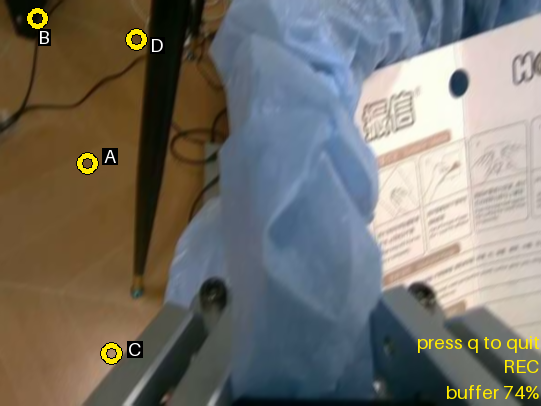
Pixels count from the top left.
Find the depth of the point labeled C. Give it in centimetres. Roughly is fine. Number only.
77
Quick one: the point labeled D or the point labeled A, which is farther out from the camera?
point labeled D
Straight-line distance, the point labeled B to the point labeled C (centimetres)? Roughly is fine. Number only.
94
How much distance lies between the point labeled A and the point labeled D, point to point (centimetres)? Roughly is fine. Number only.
48
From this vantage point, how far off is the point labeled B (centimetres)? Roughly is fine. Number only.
107
